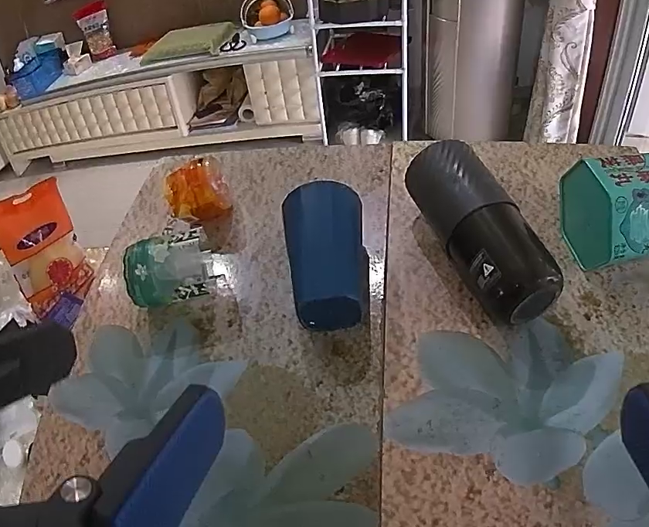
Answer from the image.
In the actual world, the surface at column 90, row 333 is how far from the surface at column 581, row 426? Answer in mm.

455 mm

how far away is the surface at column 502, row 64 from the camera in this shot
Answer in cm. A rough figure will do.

145 cm

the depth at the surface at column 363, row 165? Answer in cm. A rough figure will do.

55 cm

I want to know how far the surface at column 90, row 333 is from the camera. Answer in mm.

440 mm

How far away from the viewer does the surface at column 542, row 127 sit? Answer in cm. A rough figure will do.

147 cm

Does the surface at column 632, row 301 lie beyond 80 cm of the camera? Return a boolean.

False

